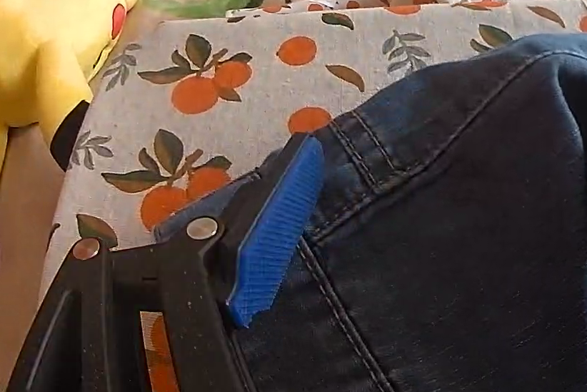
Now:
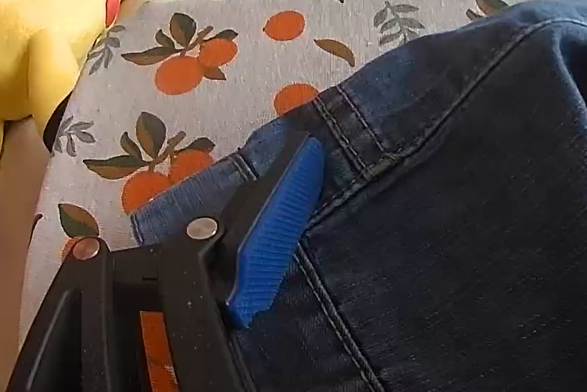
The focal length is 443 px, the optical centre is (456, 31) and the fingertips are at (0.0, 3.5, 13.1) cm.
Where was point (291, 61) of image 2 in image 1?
[303, 85]
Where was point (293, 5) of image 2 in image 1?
[305, 31]
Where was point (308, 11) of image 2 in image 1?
[319, 37]
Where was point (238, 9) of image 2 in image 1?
[251, 33]
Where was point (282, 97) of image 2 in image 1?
[295, 119]
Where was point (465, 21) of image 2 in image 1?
[469, 51]
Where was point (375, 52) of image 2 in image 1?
[383, 79]
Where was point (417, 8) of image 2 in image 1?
[423, 37]
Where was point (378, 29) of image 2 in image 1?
[386, 57]
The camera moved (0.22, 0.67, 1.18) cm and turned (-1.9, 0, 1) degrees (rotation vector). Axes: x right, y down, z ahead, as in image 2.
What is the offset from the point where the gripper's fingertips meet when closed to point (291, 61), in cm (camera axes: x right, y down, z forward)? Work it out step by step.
Same point in image 1: (303, 85)
Lens distortion: too large to triangulate
Depth ≈ 18.6 cm
Right of the camera ≈ -7.3 cm
Down from the camera ≈ 1.3 cm
From the fingertips = (right, down, depth) − fingertips = (-7.3, 1.3, 18.6) − (0.0, 3.5, 13.1) = (-7.3, -2.2, 5.5) cm
Between the fingers? no
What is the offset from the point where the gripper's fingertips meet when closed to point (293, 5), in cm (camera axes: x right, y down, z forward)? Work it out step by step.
Same point in image 1: (305, 31)
Lens distortion: too large to triangulate
Depth ≈ 21.2 cm
Right of the camera ≈ -8.2 cm
Down from the camera ≈ -1.3 cm
From the fingertips = (right, down, depth) − fingertips = (-8.2, -1.3, 21.2) − (0.0, 3.5, 13.1) = (-8.2, -4.8, 8.1) cm
Between the fingers? no
